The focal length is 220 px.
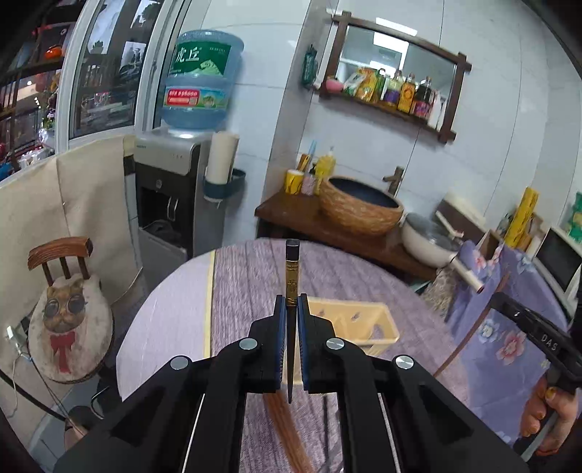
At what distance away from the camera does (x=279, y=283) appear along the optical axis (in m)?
0.541

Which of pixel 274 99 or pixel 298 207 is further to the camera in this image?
pixel 298 207

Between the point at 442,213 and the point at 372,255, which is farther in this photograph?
the point at 442,213

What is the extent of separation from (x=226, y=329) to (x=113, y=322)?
357 mm

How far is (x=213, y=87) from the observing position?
1.906 feet

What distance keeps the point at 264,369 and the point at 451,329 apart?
97.5 cm

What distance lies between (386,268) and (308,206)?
436 mm

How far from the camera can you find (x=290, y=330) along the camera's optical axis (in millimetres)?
123

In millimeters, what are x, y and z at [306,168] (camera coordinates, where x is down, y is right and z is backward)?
(-408, 80, -1148)

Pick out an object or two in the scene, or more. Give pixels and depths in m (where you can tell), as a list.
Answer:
- gold band [292,269]
- cream plastic basket [364,320]: 0.334 m
- cat cushion [69,316]
- basin [360,207]: 0.785 m
- purple striped cloth [255,276]: 0.540 m
- water dispenser [175,193]

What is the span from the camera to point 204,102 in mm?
596

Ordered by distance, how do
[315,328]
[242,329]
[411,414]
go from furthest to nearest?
[242,329]
[315,328]
[411,414]

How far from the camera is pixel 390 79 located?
788 mm

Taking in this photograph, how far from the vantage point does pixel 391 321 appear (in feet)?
0.977

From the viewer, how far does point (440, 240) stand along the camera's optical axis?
2.428ft

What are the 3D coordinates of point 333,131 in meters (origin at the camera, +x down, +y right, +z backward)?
(-0.601, 0.220, -1.064)

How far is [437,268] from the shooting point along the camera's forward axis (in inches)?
30.81

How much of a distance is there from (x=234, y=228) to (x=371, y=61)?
3.706 ft
